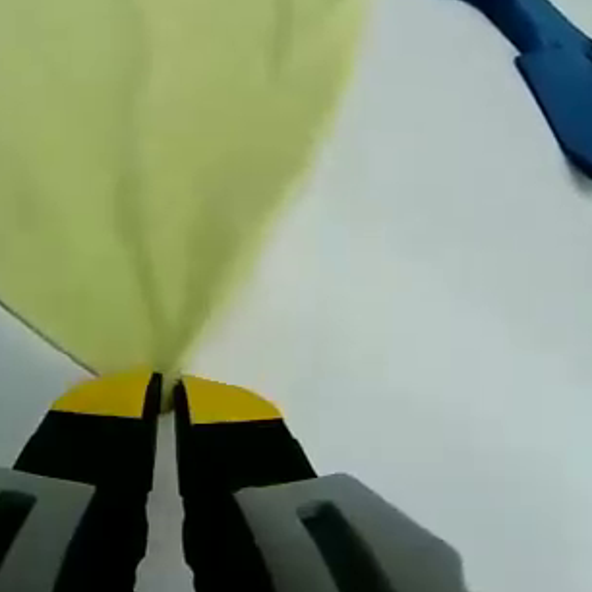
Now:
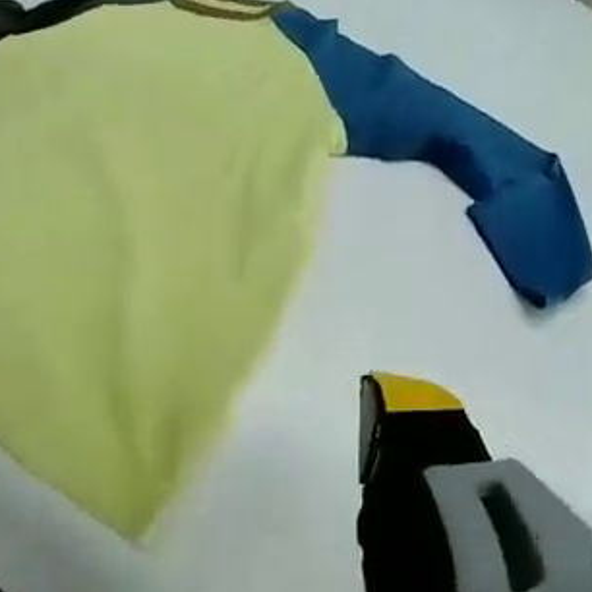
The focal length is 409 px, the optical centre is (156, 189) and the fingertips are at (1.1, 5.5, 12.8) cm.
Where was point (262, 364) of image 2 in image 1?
[304, 183]
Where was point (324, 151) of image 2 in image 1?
out of view
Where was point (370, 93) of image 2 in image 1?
out of view
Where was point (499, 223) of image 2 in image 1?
[549, 81]
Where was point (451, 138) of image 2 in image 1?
out of view
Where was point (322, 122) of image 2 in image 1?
out of view
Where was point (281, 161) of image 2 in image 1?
out of view
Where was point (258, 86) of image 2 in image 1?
out of view
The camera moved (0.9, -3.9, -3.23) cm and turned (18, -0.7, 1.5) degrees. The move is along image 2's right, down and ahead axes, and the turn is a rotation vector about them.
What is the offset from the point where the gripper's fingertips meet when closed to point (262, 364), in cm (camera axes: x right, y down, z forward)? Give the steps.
Same point in image 1: (304, 183)
Lens distortion: large, but it mostly cancels out here
Corrected for the turn = (304, 183) rotated by (-18, 0.7, -1.5) degrees = (318, 311)
Shift in x = 318 − 262 = 56 px
Pixels from centre = 318 − 156 = 162 px
Depth = (focal length × move right − pixels from centre × move ahead) ÷ shift = (409 × 0.9 − 162 × (-3.23)) ÷ 56 = (368.1 − (-523.26)) ÷ 56 = 891.36 ÷ 56 = 15.9 cm
Right of the camera ≈ 4.5 cm
Down from the camera ≈ 7.5 cm
Offset = (right, down, depth) − fingertips = (4.5, 7.5, 15.9) − (1.1, 5.5, 12.8) = (3.4, 2.0, 3.1) cm
Between the fingers? no
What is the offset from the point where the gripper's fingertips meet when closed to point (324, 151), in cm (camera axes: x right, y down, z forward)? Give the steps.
Same point in image 1: out of view, so can't triangulate
Depth ≈ 23.7 cm
Right of the camera ≈ 10.4 cm
Down from the camera ≈ -2.3 cm
Offset = (right, down, depth) − fingertips = (10.4, -2.3, 23.7) − (1.1, 5.5, 12.8) = (9.3, -7.8, 10.9) cm
Between the fingers? no
